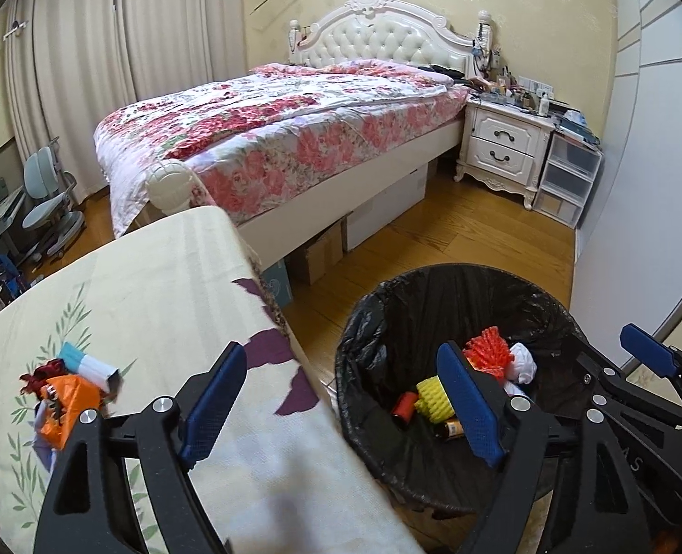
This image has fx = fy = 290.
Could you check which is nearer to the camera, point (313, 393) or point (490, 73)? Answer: Point (313, 393) is closer to the camera.
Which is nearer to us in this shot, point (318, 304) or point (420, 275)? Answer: Pretty sure it's point (420, 275).
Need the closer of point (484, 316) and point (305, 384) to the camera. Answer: That would be point (305, 384).
